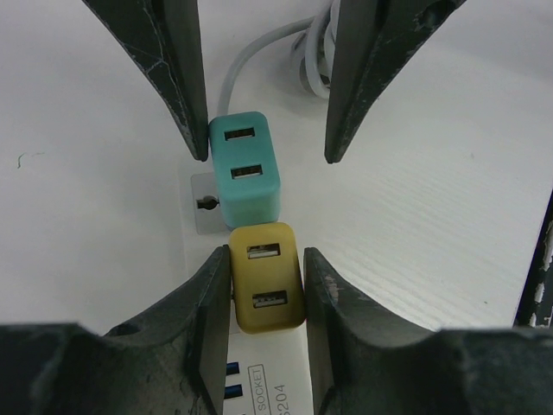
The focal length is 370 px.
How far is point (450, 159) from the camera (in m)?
0.24
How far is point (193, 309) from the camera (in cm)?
8.1
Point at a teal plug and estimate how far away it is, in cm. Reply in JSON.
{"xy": [242, 147], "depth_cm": 15.2}
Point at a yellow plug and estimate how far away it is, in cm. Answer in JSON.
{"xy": [262, 244], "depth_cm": 13.6}
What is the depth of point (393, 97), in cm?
25.3
